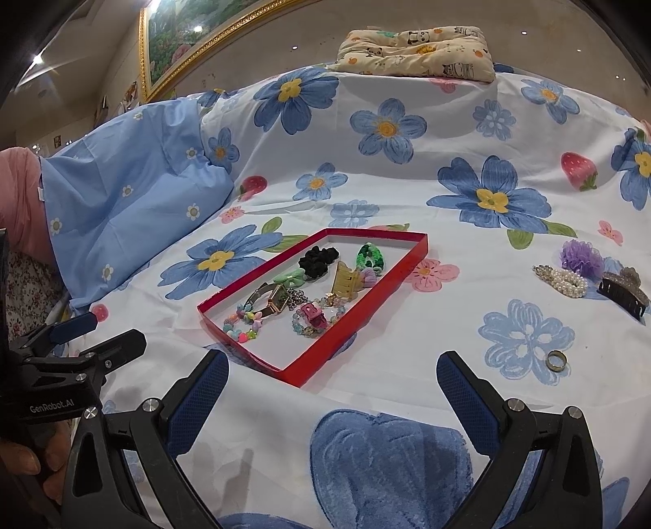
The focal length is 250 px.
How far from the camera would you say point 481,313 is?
0.230 metres

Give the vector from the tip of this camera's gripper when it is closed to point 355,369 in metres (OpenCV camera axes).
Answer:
(0.020, 0.042, 0.078)

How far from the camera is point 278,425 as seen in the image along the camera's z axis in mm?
145

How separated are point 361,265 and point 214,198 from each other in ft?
1.952

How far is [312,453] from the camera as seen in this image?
128 millimetres

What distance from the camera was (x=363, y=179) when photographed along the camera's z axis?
0.578m

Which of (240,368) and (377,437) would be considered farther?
(240,368)

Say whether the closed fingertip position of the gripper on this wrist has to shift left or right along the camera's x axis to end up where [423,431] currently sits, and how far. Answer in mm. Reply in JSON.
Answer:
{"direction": "right", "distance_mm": 52}

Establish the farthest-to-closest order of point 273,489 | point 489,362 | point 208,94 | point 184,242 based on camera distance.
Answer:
point 208,94 > point 184,242 > point 489,362 > point 273,489

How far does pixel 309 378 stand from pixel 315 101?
638 mm

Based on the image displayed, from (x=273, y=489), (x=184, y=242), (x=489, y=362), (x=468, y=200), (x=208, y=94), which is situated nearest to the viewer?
(x=273, y=489)

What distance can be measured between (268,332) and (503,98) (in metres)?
0.706

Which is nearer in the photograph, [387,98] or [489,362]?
[489,362]

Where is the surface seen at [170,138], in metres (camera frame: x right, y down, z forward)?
(-0.599, -0.525, 0.682)

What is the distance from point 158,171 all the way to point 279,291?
770mm

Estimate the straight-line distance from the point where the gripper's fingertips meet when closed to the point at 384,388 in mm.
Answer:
84

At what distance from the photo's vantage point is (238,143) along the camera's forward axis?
68.8cm

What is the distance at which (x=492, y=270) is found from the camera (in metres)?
0.280

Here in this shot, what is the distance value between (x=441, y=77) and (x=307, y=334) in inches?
25.61

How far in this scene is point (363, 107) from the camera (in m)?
0.507

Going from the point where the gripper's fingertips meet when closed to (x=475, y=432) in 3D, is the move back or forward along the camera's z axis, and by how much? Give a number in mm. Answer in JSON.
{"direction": "back", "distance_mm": 61}

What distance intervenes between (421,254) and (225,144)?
74.5 centimetres

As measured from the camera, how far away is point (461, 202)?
461 mm

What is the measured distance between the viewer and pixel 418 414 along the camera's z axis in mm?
152

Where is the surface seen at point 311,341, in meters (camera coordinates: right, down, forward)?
(-0.020, 0.064, 0.252)

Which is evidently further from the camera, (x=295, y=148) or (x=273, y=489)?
(x=295, y=148)

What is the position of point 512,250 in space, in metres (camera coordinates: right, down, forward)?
(0.274, -0.043, 0.305)
